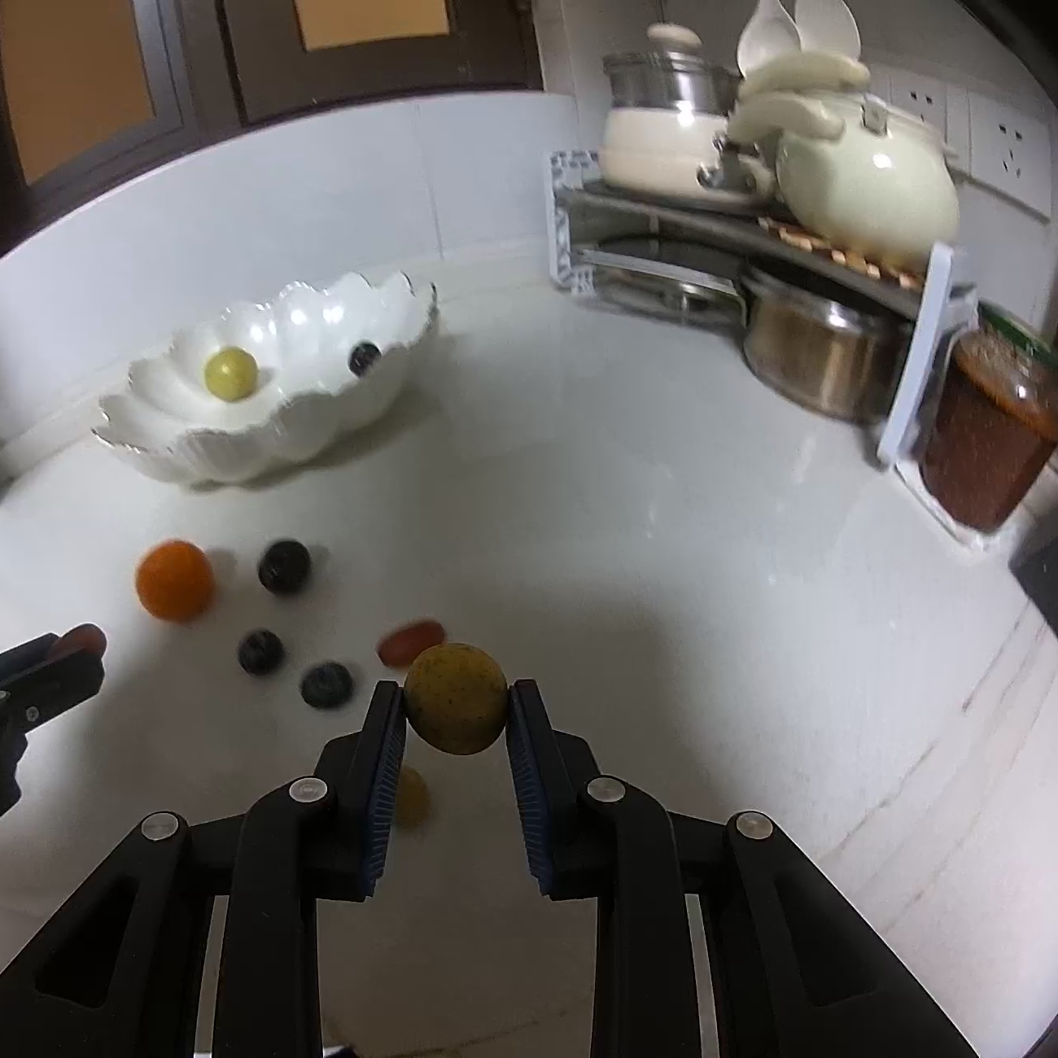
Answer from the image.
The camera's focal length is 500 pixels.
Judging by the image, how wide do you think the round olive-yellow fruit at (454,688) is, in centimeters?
2.4 centimeters

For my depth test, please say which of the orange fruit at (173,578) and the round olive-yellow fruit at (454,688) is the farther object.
the orange fruit

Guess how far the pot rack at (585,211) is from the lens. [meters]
0.428 meters

